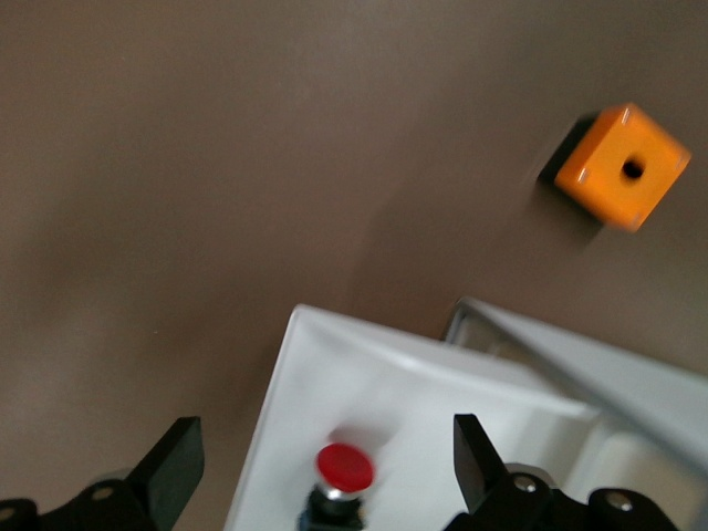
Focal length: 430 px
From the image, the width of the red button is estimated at 37 millimeters.
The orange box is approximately 84 millimeters in width.
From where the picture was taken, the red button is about 277 millimeters away.
